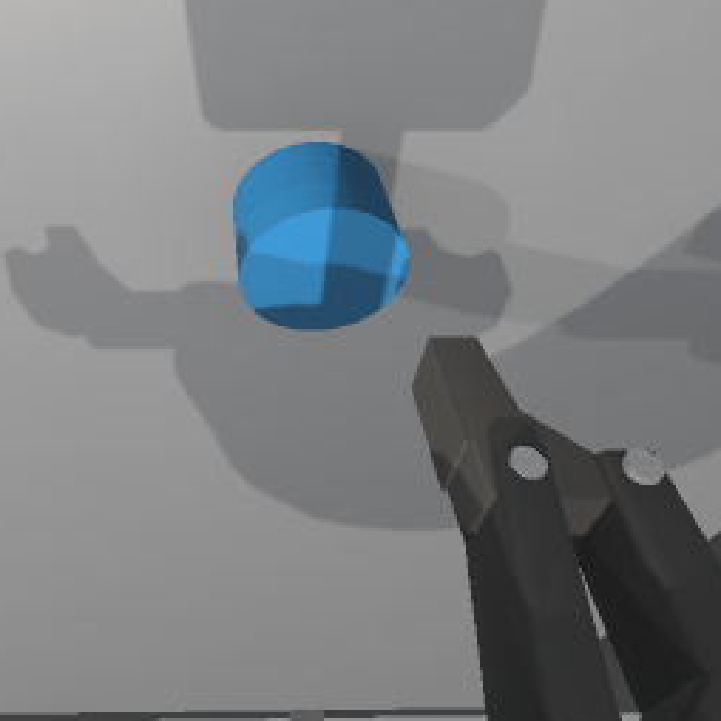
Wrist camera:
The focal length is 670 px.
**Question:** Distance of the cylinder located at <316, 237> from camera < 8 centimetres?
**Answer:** No.

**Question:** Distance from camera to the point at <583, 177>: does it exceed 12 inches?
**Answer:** No.

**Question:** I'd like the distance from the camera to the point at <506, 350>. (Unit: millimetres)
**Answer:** Around 239 millimetres.

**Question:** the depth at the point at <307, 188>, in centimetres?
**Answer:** Around 14.8 centimetres.

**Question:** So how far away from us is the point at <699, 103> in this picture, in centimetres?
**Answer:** 17.6 centimetres.

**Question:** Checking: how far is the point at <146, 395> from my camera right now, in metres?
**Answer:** Its depth is about 0.225 metres.

